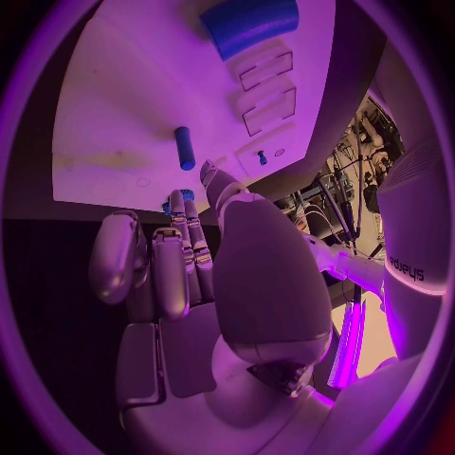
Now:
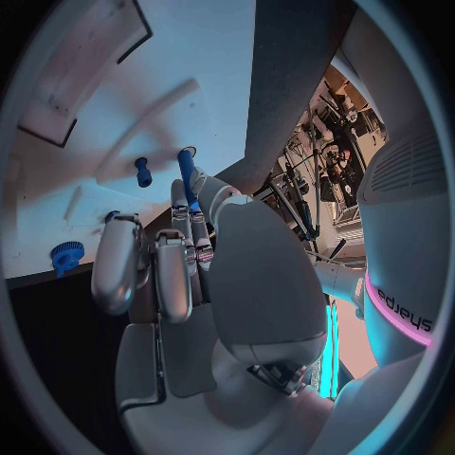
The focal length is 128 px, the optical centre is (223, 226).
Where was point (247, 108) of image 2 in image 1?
[311, 131]
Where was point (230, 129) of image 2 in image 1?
[301, 141]
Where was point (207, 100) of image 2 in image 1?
[295, 128]
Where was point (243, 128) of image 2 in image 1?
[307, 141]
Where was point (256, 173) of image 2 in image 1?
[309, 171]
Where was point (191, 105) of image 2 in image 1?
[289, 131]
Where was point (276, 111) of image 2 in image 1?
[327, 131]
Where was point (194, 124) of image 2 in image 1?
[287, 139]
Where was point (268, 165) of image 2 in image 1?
[319, 164]
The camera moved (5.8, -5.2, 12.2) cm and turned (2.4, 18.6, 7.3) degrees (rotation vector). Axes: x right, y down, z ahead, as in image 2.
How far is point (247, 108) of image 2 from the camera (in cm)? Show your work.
In image 1: (311, 131)
Lens distortion: too large to triangulate
Estimated depth ≈ 12.2 cm
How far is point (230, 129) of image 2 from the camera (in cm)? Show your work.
In image 1: (301, 141)
Lens distortion: too large to triangulate
Estimated depth ≈ 14.2 cm
